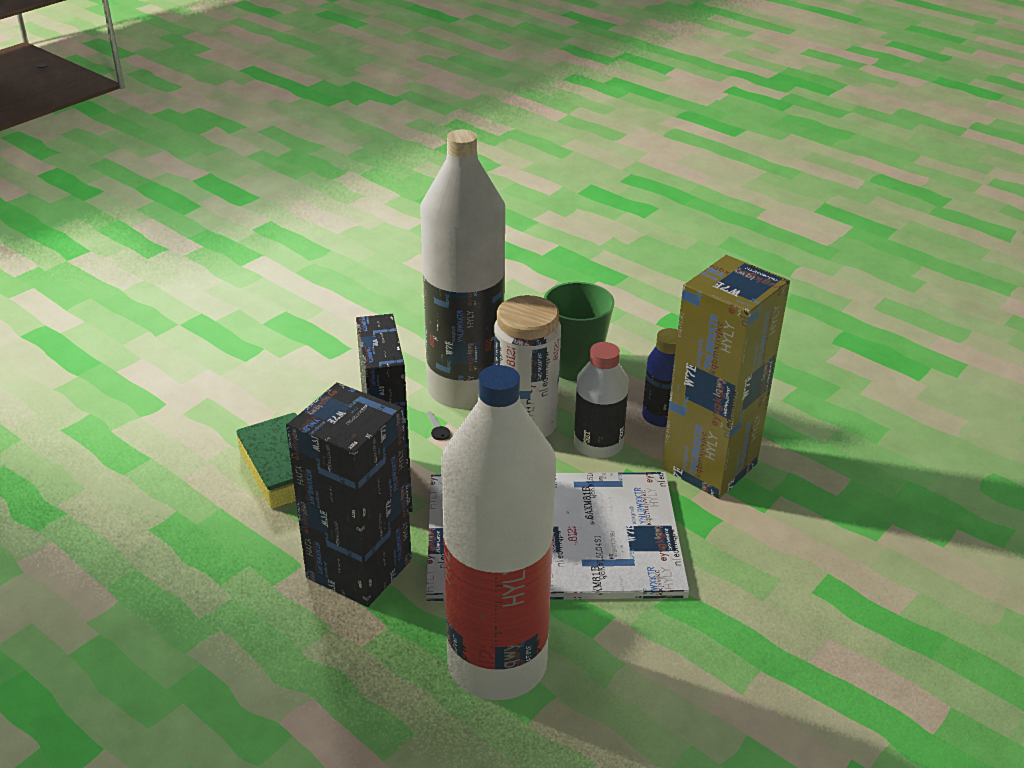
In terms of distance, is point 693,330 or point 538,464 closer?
point 538,464

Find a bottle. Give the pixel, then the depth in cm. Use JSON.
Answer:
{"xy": [601, 403], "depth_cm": 122.1}

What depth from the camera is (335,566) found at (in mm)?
1083

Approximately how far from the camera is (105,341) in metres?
1.426

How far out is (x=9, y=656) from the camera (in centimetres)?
104.1

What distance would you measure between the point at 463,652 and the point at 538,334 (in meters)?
0.351

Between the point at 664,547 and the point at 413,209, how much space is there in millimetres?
744

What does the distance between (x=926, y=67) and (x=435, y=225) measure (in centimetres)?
132.0

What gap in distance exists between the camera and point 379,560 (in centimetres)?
108.1

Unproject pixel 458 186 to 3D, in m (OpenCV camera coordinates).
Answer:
(-0.053, -0.197, 1.183)

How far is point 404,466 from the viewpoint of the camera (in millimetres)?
1065

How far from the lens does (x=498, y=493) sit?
2.853ft

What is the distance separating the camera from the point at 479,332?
50.02 inches

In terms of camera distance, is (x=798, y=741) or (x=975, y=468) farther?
(x=975, y=468)

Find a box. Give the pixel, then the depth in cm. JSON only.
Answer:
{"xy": [723, 373], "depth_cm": 113.1}

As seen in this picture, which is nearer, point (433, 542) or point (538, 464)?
point (538, 464)

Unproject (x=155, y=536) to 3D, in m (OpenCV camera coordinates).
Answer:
(-0.350, 0.150, 1.163)

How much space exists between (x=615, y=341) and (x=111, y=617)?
0.664 meters

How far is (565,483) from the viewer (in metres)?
1.218
